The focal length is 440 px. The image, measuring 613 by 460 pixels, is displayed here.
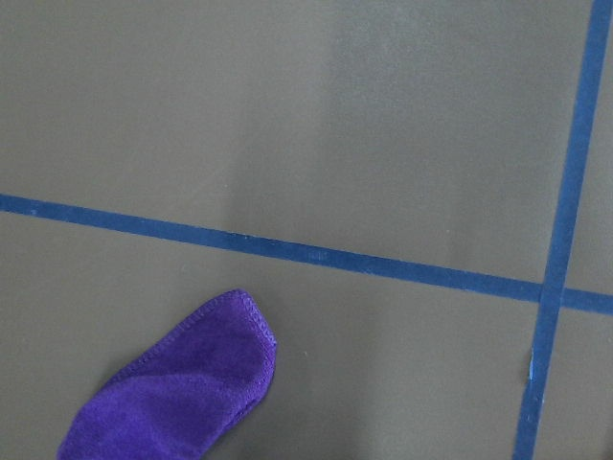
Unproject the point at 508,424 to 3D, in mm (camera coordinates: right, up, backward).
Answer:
(102, -100, -225)

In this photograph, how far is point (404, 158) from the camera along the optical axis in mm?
231

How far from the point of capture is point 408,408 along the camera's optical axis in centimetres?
23.2

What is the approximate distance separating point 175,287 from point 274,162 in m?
0.089

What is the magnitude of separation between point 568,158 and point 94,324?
0.885 feet

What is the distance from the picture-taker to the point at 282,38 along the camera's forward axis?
238 millimetres

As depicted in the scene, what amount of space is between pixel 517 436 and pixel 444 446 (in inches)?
1.45

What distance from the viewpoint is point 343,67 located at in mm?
234

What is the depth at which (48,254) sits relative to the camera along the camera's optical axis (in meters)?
0.256

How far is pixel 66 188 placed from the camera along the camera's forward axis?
25.4cm

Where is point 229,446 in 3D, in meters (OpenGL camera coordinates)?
(-0.044, -0.121, -0.246)

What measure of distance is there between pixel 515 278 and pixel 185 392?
0.178 m

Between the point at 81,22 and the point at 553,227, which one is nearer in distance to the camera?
the point at 553,227

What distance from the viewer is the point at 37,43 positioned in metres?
0.256

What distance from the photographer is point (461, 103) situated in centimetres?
22.7

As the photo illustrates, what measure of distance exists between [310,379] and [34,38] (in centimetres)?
25.1

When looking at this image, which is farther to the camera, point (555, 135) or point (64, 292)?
point (64, 292)

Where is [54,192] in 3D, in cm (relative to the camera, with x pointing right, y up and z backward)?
(-14.6, 2.1, -25.5)

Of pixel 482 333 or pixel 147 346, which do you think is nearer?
pixel 482 333

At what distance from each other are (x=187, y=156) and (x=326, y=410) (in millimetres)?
158

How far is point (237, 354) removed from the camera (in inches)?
9.33
